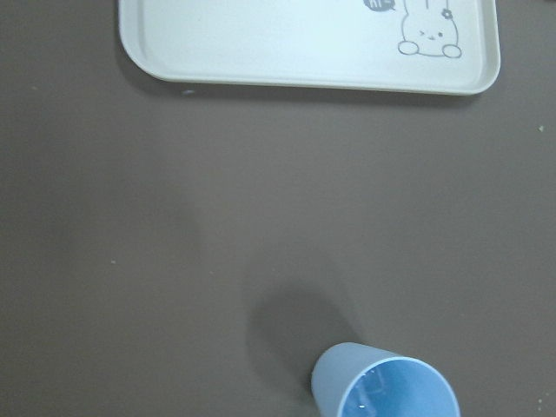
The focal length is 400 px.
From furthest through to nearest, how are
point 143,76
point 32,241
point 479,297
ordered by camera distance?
point 479,297
point 143,76
point 32,241

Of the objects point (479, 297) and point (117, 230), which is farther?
point (479, 297)

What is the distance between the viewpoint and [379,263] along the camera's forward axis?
1.049ft

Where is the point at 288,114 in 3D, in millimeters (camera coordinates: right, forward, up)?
(8, 315, 75)

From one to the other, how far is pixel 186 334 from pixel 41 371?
0.10 metres

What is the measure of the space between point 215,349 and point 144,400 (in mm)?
58

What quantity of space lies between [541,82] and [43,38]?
41.3 cm

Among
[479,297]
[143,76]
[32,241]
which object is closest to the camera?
[32,241]

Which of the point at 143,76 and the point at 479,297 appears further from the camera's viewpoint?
the point at 479,297

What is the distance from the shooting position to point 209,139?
30.1 cm

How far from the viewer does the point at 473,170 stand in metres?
0.34

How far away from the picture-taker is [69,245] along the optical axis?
0.28 m

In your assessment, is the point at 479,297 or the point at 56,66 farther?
the point at 479,297

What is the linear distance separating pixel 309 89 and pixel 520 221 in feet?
0.71

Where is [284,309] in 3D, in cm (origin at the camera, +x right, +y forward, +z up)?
(0.5, 30.1, -7.4)

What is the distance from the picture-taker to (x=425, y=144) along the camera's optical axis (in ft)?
1.10

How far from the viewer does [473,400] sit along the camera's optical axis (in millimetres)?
326

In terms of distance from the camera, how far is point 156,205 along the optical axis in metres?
0.29

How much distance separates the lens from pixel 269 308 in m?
0.30

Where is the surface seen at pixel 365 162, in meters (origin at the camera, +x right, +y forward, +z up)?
(0.070, 0.325, 0.039)

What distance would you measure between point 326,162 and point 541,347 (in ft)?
0.80

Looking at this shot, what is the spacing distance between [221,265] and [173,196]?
6.1cm

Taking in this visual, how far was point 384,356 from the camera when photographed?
24.1 cm
